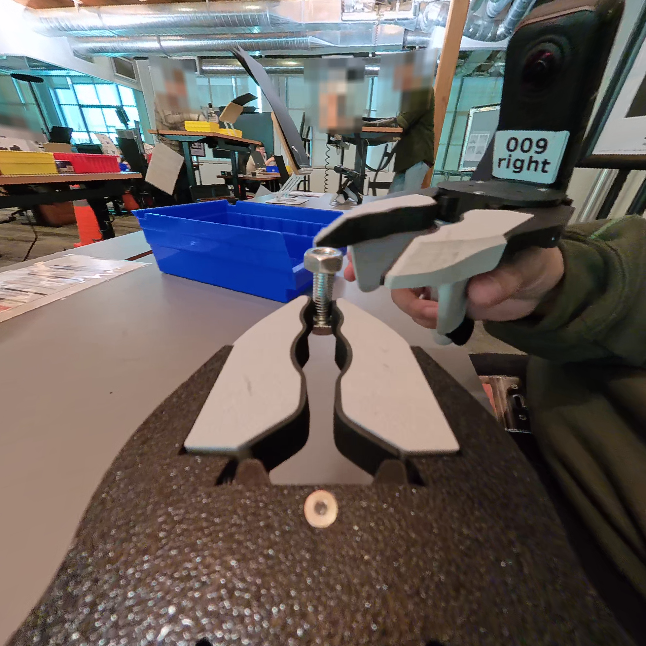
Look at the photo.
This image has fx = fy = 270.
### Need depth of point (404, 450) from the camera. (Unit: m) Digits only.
0.062

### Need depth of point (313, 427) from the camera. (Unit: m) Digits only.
0.211

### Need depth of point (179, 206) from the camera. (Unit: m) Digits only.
0.490

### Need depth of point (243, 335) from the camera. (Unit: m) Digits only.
0.099

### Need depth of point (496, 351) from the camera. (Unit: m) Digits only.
0.376

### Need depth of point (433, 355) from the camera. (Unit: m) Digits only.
0.296

